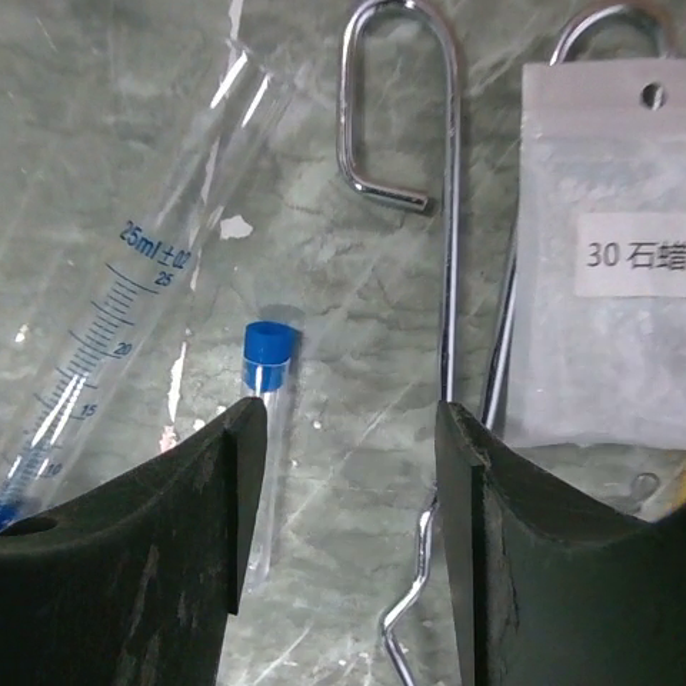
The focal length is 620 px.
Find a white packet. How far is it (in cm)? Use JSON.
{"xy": [646, 179], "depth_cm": 14.2}
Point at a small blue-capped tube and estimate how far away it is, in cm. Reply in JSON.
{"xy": [267, 349], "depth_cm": 16.7}
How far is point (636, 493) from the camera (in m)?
0.176
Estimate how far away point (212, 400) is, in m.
0.183
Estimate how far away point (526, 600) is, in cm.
6.3
